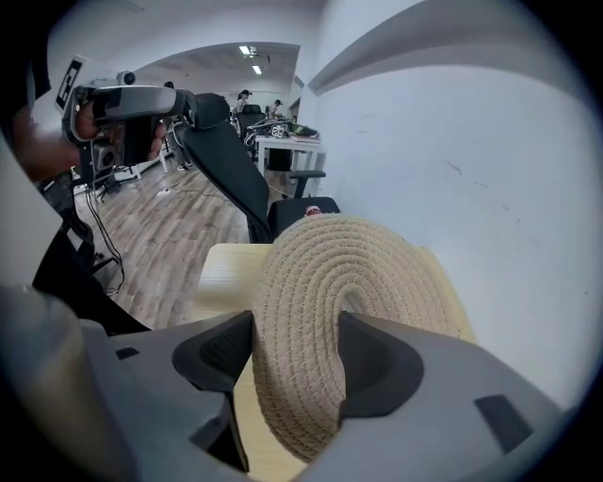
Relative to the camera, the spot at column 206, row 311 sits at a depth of 185 millimeters.
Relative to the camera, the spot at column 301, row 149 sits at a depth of 1133 millimeters.
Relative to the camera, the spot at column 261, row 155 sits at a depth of 1134 millimeters.
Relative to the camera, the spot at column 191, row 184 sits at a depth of 1781 millimeters.
